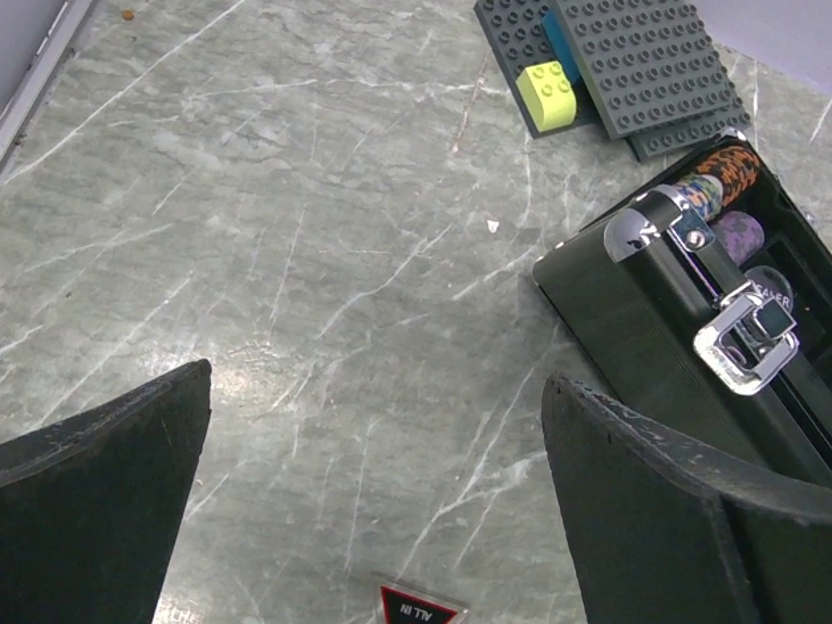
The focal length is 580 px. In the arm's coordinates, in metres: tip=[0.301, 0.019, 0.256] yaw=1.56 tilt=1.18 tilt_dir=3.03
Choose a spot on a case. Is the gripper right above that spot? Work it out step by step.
Case: at (745, 372)
Going straight down, the gripper lands at: (296, 432)
Offset right in the picture ≈ 0.124 m
Offset up in the picture ≈ 0.008 m
Picture right, in the arm's axes = (cos(yaw), sin(yaw)) = (cos(1.56), sin(1.56)) = (0.011, 1.000)
Picture up, in the arm's axes = (-sin(yaw), cos(yaw)) = (-1.000, 0.011)
Move = offset right × picture right + offset up × picture up = 0.124 × (0.011, 1.000) + 0.008 × (-1.000, 0.011) = (-0.007, 0.124) m
Goal = tip + move = (0.301, 0.019) + (-0.007, 0.124) = (0.294, 0.143) m
Distance to move = √((-0.007)² + 0.124²) = 0.124 m
Lined up (within 0.02 m)? 0.124 ≥ 0.02, so no
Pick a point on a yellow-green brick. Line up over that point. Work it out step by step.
Yellow-green brick: at (542, 82)
Going straight down, the gripper lands at: (296, 432)
Offset right in the picture ≈ 0.170 m
Offset up in the picture ≈ 0.271 m
Picture right, in the arm's axes = (cos(yaw), sin(yaw)) = (cos(1.56), sin(1.56)) = (0.011, 1.000)
Picture up, in the arm's axes = (-sin(yaw), cos(yaw)) = (-1.000, 0.011)
Move = offset right × picture right + offset up × picture up = 0.170 × (0.011, 1.000) + 0.271 × (-1.000, 0.011) = (-0.269, 0.173) m
Goal = tip + move = (0.301, 0.019) + (-0.269, 0.173) = (0.032, 0.192) m
Distance to move = √((-0.269)² + 0.173²) = 0.320 m
Lined up to begin with (within 0.02 m)? 0.320 ≥ 0.02, so no
